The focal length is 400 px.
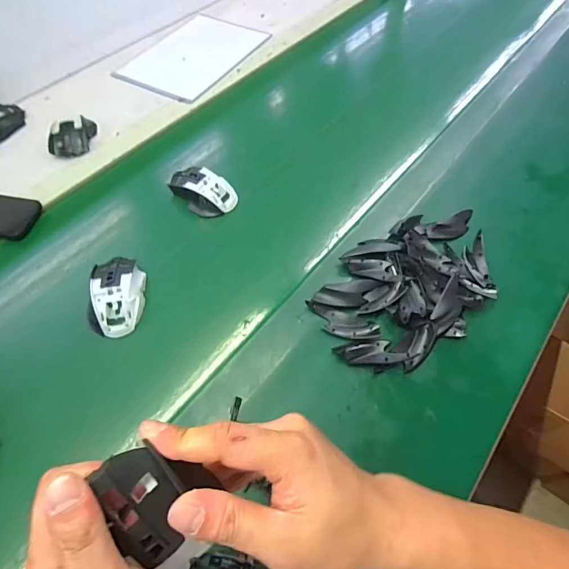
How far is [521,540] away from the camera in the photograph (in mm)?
278

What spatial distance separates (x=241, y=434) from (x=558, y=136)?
80.9 centimetres

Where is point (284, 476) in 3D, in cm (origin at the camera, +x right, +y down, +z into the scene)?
(0.0, 11.2, 23.7)

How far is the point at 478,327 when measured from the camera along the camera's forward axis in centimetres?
53.4

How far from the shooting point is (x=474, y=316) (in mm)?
543

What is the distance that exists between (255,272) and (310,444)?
384 mm

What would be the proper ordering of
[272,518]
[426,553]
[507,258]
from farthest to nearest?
[507,258]
[426,553]
[272,518]

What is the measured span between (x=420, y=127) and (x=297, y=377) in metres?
0.547

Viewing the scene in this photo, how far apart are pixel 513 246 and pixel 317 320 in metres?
0.329

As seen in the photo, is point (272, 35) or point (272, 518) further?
point (272, 35)

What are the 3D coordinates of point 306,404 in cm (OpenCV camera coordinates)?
(2.6, 14.2, 47.7)

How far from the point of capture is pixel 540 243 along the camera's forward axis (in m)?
0.605

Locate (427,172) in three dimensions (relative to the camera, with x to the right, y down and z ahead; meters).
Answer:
(0.247, -0.195, 0.680)

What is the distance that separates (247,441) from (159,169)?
0.599 metres

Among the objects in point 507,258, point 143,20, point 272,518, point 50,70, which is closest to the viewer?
point 272,518

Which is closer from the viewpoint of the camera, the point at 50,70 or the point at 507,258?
the point at 507,258

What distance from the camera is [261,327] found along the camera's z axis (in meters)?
0.522

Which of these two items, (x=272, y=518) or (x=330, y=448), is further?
(x=330, y=448)

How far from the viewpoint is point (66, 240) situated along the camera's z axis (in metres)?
0.591

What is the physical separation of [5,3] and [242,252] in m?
0.560

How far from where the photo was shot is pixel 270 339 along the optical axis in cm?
51.3

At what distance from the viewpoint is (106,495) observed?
0.221 meters

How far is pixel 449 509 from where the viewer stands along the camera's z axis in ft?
0.936
